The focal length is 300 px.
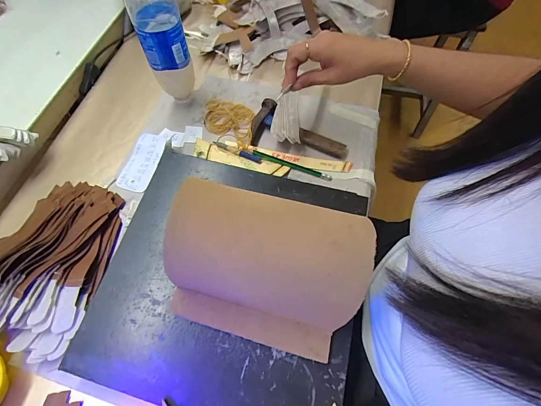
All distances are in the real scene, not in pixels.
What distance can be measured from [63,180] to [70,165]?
0.03 m

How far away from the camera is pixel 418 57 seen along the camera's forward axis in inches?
15.44

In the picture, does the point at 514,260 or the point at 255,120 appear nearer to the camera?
the point at 514,260

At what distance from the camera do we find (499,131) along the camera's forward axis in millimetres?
232

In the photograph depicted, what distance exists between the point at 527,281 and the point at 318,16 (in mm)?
569

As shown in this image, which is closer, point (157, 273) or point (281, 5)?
point (157, 273)

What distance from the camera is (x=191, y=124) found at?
529 mm

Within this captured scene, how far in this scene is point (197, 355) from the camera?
0.33 metres

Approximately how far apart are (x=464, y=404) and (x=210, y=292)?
9.25 inches

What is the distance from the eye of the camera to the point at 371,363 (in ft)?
1.27

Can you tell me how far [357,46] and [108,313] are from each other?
445mm

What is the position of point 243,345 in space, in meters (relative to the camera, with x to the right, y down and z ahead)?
(-0.032, 0.160, 0.341)

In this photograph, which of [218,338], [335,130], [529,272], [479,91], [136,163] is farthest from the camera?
[335,130]

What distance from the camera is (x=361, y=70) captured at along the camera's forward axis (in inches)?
15.77

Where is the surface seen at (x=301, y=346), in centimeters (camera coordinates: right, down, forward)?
(3.2, 15.5, 33.3)

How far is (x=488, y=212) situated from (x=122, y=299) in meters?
0.37

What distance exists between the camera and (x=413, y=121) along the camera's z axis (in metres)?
1.40

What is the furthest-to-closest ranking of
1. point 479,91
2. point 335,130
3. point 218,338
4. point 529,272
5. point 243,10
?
point 243,10
point 335,130
point 479,91
point 218,338
point 529,272

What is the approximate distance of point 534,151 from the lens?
226 millimetres

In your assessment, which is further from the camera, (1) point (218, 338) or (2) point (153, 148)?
(2) point (153, 148)

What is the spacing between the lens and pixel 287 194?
42.7 centimetres

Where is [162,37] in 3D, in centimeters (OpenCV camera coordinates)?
(-14.7, -22.2, 39.9)

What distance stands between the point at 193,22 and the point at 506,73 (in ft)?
1.84
